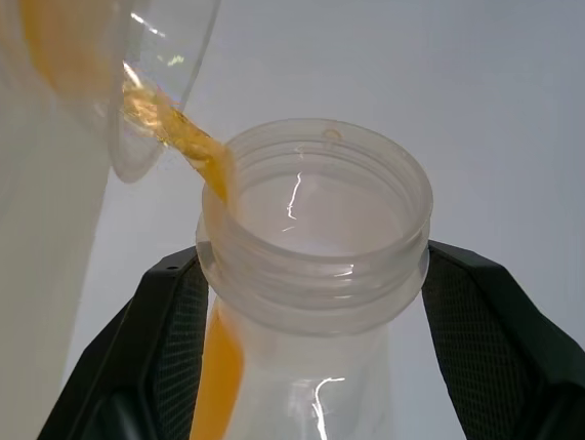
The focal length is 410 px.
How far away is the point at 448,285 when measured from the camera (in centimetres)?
8.4

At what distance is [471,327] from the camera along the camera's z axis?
7.5 centimetres

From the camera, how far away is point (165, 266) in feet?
0.257

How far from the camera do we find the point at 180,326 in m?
0.070

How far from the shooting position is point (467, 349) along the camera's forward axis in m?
0.076

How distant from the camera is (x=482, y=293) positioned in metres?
0.072

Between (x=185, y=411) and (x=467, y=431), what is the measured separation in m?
0.053

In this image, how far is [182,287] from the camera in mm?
74

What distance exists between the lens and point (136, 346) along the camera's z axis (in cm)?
6.2

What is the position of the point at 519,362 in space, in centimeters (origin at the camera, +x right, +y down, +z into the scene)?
(3.4, 2.2, 6.2)

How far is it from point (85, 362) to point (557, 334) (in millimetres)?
75

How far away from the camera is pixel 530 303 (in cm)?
7.1

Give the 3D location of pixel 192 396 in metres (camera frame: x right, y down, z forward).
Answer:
(-0.019, 0.034, 0.077)

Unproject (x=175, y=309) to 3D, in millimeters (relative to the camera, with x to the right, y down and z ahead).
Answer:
(-20, 15, 69)
